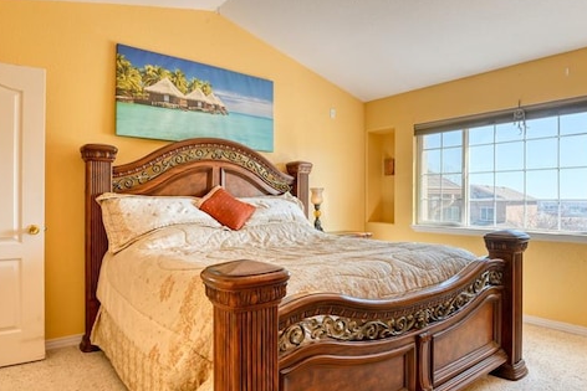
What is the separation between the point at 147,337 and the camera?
1949mm

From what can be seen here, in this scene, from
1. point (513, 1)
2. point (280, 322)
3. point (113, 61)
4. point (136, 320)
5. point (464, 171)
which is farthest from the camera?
point (464, 171)

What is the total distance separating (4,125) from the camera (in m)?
2.80

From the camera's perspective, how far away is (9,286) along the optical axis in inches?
111

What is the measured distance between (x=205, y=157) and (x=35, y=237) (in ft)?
4.69

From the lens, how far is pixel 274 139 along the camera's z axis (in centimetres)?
432

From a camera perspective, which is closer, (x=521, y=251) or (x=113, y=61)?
(x=521, y=251)

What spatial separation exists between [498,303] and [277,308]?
1.74 m

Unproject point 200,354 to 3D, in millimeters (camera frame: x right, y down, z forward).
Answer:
(-342, 595, 1524)

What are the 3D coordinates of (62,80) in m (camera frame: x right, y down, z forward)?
(-1.73, -0.87, 3.18)

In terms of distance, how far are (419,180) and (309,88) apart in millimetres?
1682

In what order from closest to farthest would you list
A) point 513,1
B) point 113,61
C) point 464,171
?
point 513,1 → point 113,61 → point 464,171

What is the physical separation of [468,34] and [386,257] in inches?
92.2

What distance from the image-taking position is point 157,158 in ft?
11.4

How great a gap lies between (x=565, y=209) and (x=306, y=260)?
8.75ft

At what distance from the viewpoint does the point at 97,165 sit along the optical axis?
3.16 m

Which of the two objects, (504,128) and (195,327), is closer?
(195,327)

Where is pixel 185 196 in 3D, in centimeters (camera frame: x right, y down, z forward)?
(-92, 1, 355)

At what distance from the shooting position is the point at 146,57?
351 centimetres

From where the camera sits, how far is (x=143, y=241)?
278 cm

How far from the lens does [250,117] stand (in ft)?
13.5

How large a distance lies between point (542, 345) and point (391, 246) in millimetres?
1592

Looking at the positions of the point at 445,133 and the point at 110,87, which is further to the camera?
the point at 445,133
